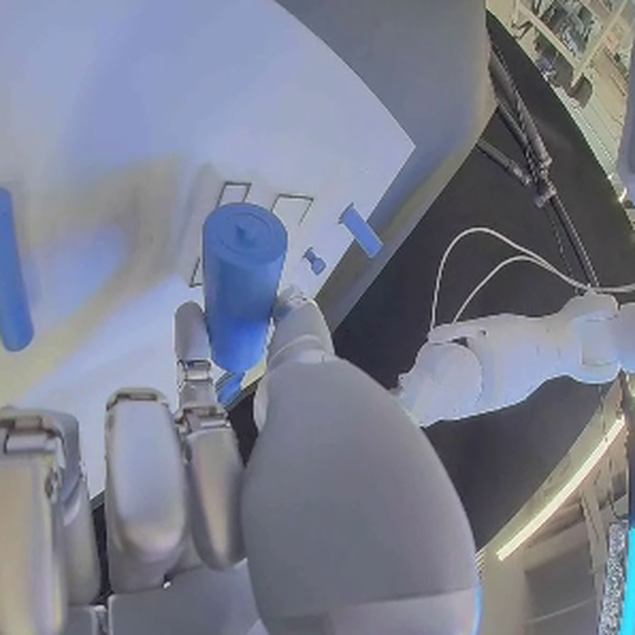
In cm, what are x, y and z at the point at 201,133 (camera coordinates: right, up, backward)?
(-4.4, 6.3, -10.7)

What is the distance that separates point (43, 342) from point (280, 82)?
0.145m

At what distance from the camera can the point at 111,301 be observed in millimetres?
119

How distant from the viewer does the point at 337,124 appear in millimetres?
181

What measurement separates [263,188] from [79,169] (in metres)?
0.104

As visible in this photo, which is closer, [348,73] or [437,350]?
[348,73]

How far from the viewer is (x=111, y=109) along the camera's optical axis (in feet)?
0.232

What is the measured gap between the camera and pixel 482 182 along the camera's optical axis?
65.8 centimetres

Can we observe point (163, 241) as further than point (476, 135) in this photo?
No

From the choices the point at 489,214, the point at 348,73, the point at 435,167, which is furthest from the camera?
the point at 489,214

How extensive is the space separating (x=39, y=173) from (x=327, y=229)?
24.1 centimetres

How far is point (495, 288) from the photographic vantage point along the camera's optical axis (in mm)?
683

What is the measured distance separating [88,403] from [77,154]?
13.7cm

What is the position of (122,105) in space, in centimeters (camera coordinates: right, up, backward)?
(-5.8, 5.9, -7.3)

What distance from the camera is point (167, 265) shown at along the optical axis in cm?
13.9

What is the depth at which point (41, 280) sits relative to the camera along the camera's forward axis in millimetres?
78

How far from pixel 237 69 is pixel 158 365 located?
167mm

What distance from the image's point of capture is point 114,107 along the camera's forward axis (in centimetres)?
7.1

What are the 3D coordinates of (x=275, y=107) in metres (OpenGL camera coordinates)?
(-0.016, 0.083, -0.131)

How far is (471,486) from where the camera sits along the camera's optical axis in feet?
3.037

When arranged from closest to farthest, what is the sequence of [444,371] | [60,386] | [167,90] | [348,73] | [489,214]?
[167,90]
[60,386]
[348,73]
[444,371]
[489,214]

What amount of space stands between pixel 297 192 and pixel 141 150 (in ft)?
0.390

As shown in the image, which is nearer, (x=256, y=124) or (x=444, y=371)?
(x=256, y=124)
